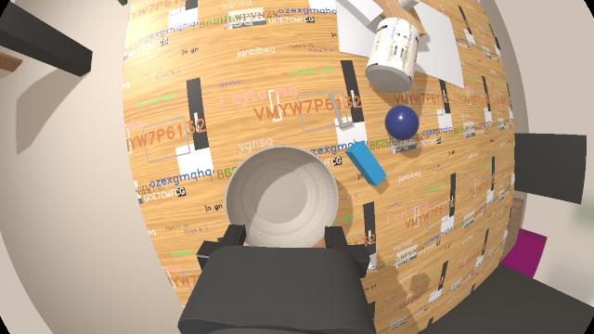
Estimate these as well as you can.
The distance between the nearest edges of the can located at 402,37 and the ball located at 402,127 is 0.020m.
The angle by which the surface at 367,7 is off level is 0°.
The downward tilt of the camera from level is 77°.
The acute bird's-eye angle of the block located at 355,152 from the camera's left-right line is 49°.
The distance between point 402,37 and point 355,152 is 0.189m.
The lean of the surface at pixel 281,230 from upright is 58°.
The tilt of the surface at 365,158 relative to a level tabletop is 1°.
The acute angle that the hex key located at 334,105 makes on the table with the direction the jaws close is 69°.
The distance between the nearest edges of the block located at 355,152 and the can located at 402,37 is 0.099m.
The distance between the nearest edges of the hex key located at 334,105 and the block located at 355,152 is 0.026m.
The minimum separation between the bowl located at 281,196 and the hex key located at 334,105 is 0.070m.
